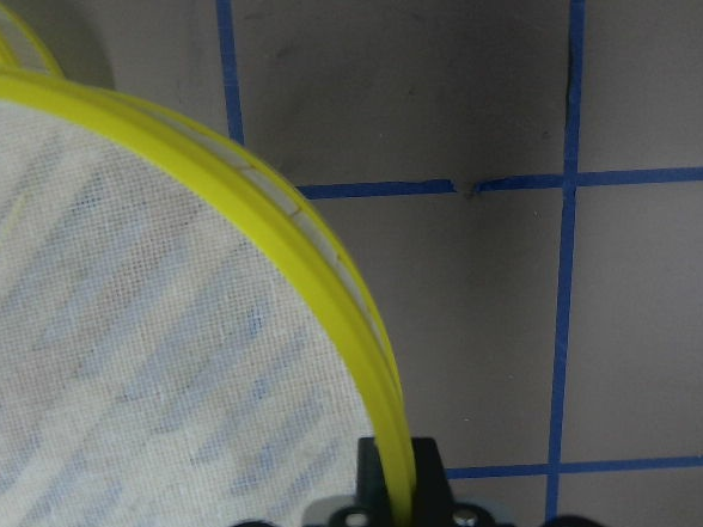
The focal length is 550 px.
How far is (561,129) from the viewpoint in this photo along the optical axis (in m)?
0.39

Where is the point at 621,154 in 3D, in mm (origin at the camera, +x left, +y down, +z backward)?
(-194, -78, -394)

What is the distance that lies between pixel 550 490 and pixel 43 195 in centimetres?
45.7

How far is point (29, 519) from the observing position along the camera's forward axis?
0.561 feet

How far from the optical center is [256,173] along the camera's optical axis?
0.12 metres

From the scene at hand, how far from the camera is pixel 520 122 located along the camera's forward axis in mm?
389

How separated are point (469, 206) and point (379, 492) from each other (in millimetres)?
304

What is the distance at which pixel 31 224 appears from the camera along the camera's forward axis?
14.5 cm

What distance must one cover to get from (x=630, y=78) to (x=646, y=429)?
10.96 inches

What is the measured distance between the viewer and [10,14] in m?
0.37

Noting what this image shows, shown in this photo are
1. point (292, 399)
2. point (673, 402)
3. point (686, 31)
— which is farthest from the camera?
point (673, 402)

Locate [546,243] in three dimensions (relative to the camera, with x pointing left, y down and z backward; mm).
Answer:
(-146, -15, -411)

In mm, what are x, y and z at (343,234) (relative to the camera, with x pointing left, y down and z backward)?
(6, -21, -410)

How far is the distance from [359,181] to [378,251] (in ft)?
0.18

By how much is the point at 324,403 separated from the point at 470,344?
299 millimetres

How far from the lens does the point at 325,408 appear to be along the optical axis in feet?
0.50

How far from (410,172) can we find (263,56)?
0.424 ft

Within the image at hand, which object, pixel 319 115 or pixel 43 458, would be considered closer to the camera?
pixel 43 458

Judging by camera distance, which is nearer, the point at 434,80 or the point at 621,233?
the point at 434,80

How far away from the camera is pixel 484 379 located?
1.439 feet

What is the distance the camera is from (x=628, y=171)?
397mm

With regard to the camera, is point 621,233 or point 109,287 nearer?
point 109,287

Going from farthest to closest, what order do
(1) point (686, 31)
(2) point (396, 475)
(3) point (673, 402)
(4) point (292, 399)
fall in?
(3) point (673, 402) → (1) point (686, 31) → (4) point (292, 399) → (2) point (396, 475)
